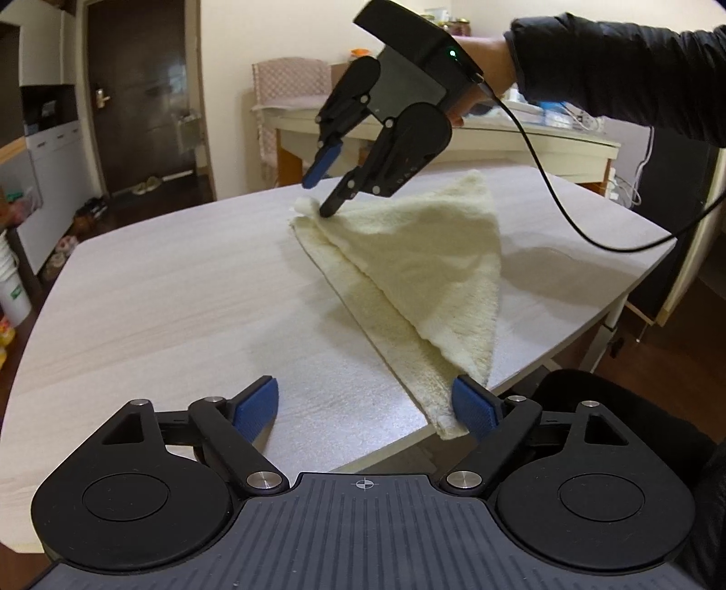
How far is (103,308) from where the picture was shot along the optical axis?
0.219 meters

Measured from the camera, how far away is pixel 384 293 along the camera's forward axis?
235mm

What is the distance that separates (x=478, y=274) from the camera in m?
0.249

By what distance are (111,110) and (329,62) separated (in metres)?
2.259

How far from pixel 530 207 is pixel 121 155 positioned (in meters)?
3.448

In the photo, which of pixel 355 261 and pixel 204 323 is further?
pixel 355 261

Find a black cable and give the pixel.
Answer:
(566, 218)

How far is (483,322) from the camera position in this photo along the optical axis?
0.680ft

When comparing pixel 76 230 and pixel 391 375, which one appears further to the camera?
pixel 76 230

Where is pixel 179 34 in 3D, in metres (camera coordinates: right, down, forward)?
(-1.661, -2.381, 2.001)

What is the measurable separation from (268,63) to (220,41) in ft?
1.050

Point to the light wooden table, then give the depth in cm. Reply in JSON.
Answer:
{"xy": [181, 290], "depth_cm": 24.0}

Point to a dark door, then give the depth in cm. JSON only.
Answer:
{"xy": [140, 91], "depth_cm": 215.5}

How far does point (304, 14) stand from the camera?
4.416 ft

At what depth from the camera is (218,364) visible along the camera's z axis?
0.181 meters

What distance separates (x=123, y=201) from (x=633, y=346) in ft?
12.080

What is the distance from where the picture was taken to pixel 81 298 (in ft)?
0.754

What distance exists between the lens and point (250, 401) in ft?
0.400

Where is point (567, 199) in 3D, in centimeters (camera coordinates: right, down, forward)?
(31.1, -15.1, 43.5)

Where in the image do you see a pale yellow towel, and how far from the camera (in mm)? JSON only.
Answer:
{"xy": [421, 268], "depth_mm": 257}

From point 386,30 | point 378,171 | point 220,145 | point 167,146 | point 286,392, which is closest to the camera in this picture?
point 286,392
